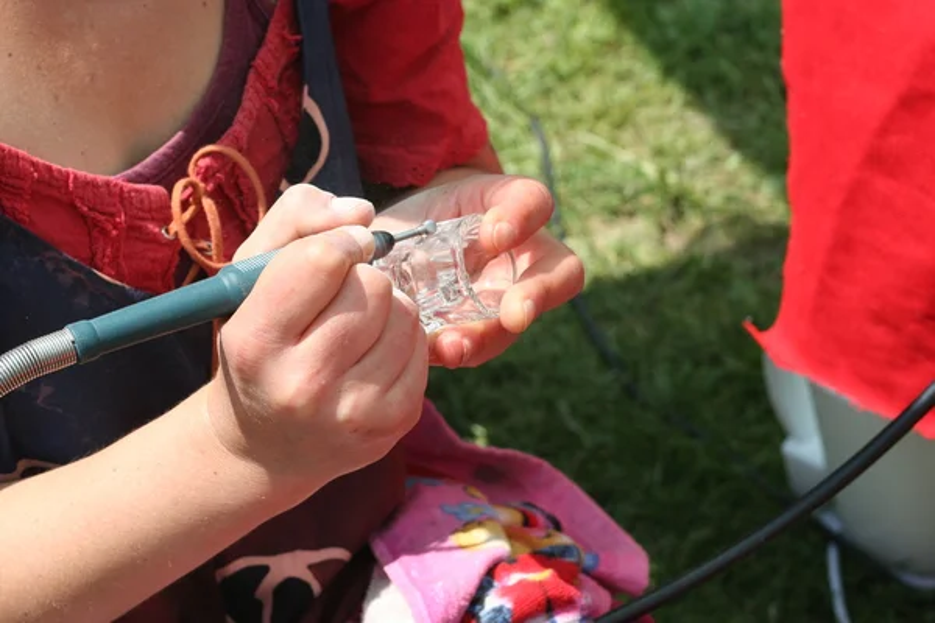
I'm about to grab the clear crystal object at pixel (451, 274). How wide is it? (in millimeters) roughly 41 millimeters
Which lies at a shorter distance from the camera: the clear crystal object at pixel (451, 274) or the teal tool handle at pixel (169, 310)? The teal tool handle, by the look of it.
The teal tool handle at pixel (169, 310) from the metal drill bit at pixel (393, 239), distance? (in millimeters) 92 millimeters
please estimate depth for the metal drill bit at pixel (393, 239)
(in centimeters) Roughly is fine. 69 centimeters from the camera.
